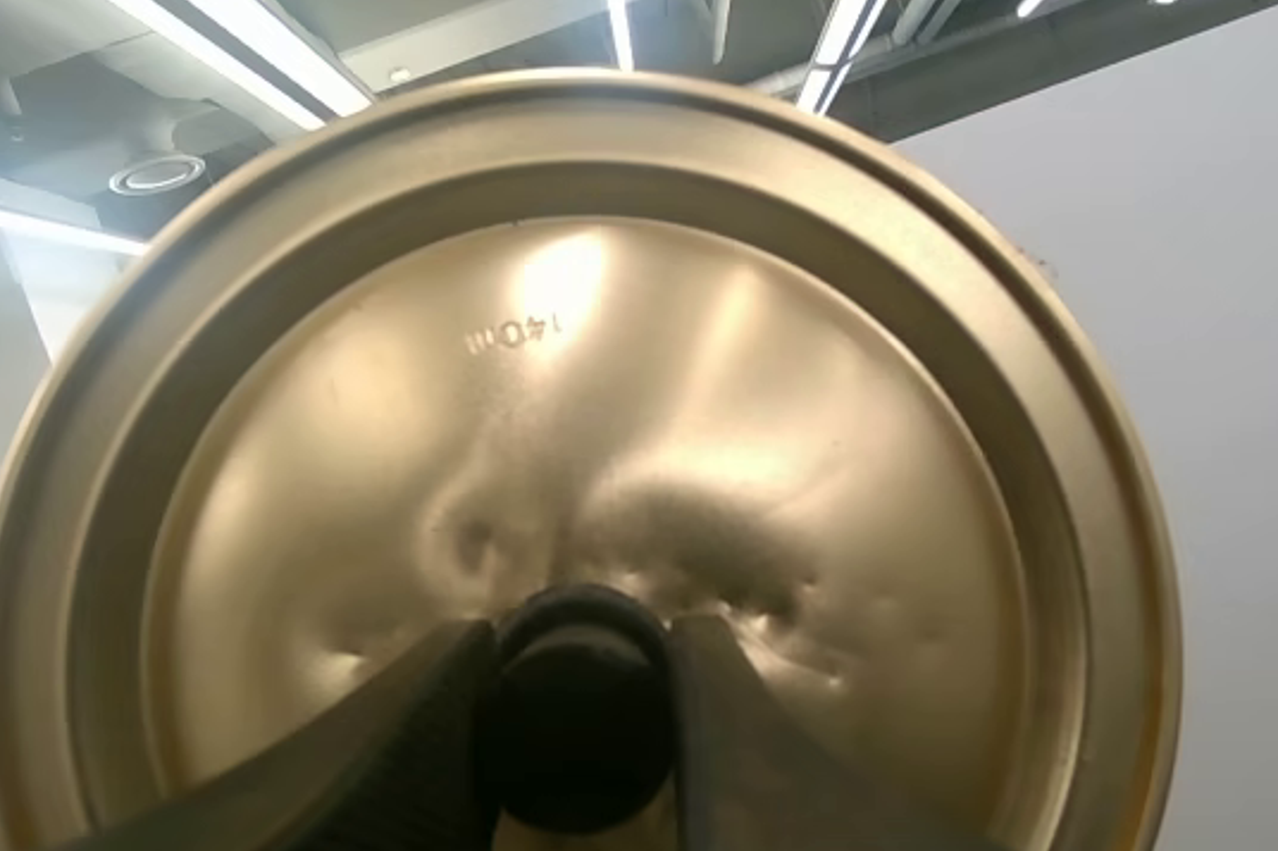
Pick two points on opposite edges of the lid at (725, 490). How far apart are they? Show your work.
Actual size ≈ 17.6 cm
Endpoints: (19, 445), (1161, 519)
Size in the image = √((1161 − 19)² + (519 − 445)²) = 1144 px
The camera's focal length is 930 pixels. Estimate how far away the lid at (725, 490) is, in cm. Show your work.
Distance from the camera = focal length × actual size / size in the image = 930 × 17.6 / 1144 = 14.3 cm
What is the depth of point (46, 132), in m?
3.023
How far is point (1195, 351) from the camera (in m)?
0.518
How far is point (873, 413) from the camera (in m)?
0.150
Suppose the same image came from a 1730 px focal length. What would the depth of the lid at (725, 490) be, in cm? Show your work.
Distance from the camera = focal length × actual size / size in the image = 1730 × 17.6 / 1144 = 26.6 cm
